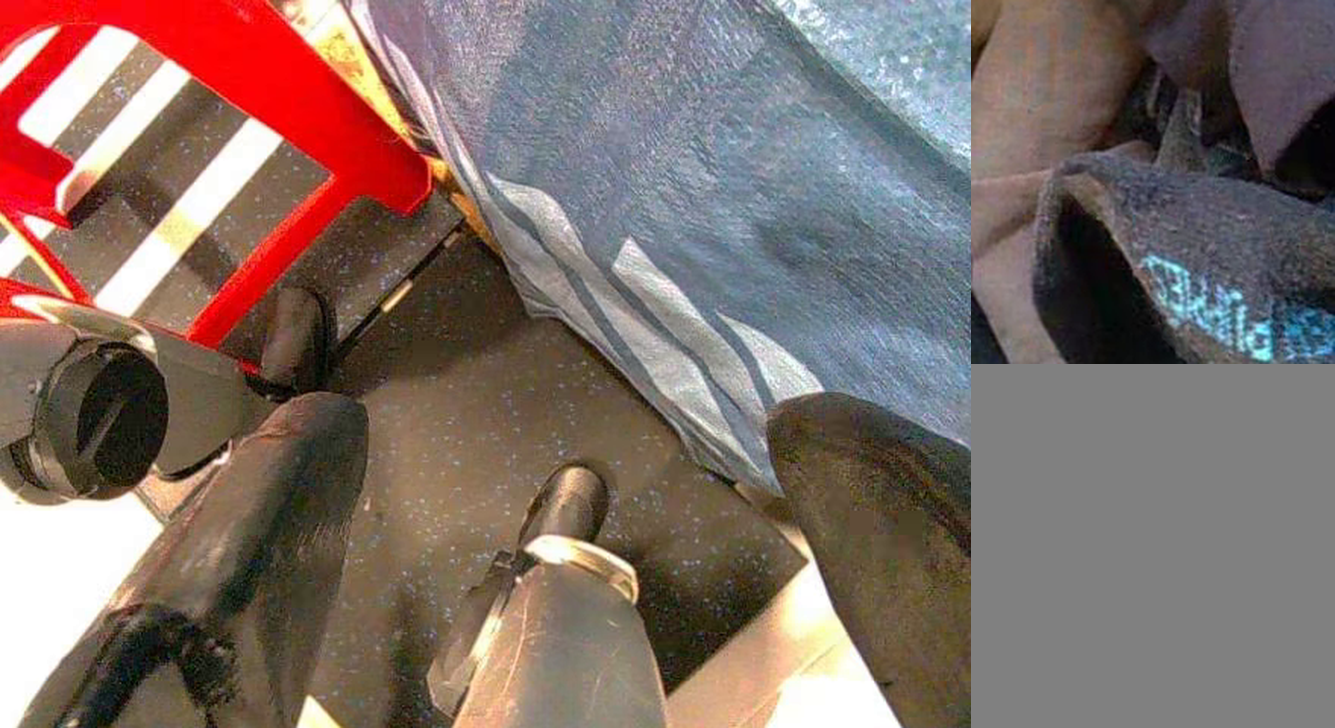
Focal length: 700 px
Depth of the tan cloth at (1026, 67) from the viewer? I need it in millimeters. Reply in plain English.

The camera sees the tan cloth at (1026, 67) at a depth of 215 millimetres.

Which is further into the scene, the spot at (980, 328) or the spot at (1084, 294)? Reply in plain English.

Looking at the spot at (980, 328) and the spot at (1084, 294), the one further back is the spot at (980, 328).

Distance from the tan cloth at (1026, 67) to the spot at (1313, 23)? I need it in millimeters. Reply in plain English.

In the real scene, the spot at (1313, 23) and the tan cloth at (1026, 67) are separated by 120 millimetres, point to point.

